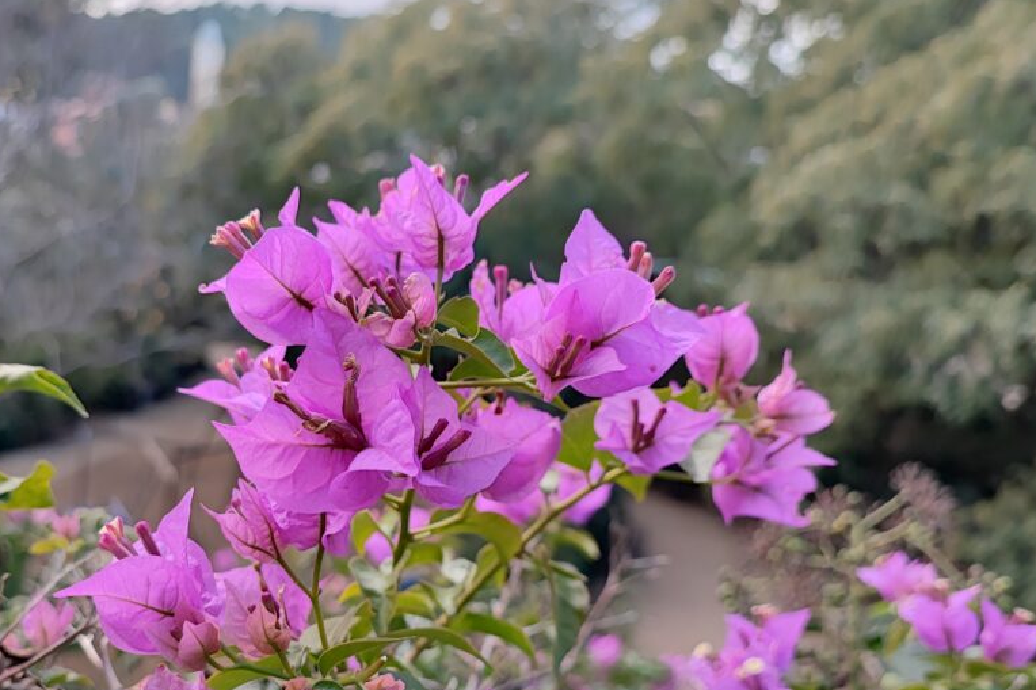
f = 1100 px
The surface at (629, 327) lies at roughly 253 millimetres from the camera.
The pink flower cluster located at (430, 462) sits 245 millimetres from the camera.
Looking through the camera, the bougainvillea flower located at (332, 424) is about 239 millimetres away.
